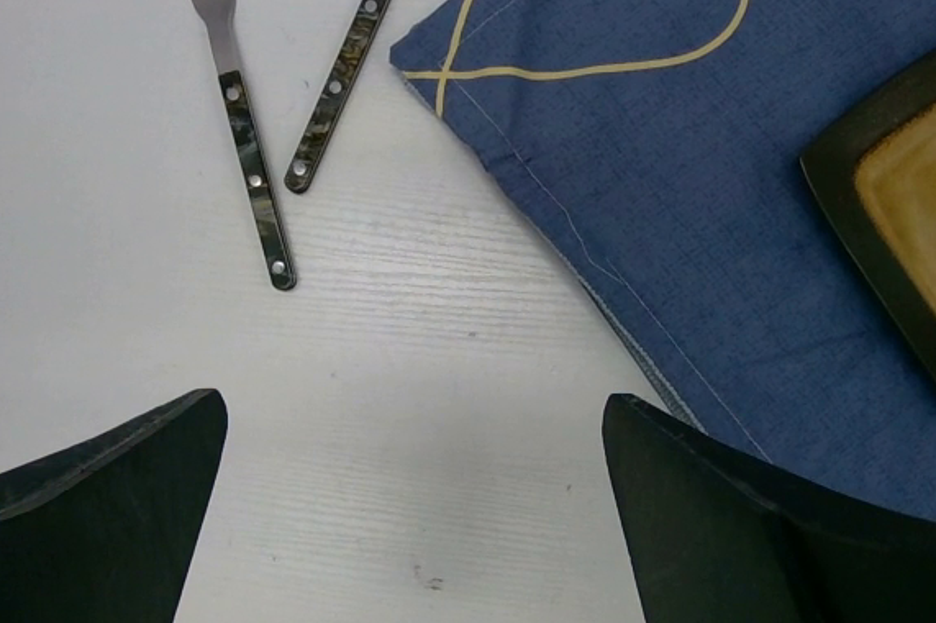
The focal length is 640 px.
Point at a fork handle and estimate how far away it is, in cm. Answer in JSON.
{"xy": [231, 82], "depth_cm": 32.7}
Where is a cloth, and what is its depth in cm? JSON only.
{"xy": [638, 79], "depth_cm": 32.4}
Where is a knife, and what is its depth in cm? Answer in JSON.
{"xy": [315, 145], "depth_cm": 32.9}
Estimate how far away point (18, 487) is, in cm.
8.8
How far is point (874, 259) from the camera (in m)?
0.300
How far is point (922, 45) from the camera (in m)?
0.316
